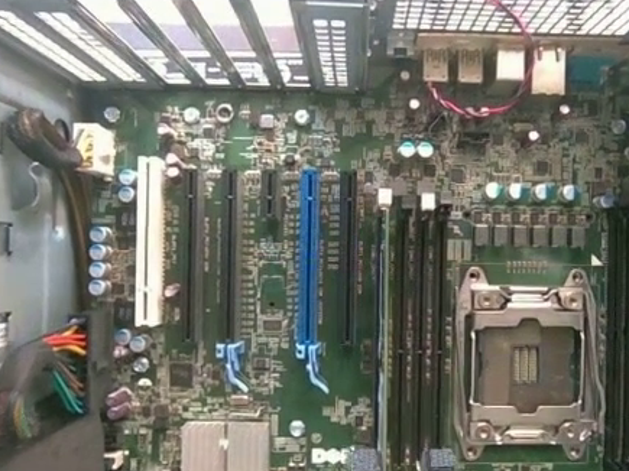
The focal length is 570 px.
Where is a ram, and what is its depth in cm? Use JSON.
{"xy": [383, 324], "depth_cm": 29.9}
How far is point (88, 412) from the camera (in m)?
0.277
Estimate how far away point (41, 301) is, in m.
0.270
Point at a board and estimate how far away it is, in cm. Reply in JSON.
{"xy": [272, 294], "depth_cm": 30.6}
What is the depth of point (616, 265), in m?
0.309
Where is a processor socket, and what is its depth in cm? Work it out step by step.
Position in the image: (524, 360)
Opposite edges: (526, 286), (526, 444)
Size in the image = 444 - 286 = 158 px
Physical size: about 8.5 cm
Depth = focal length * physical size / size in the image = 570 * 8.5 / 158 = 30.7 cm
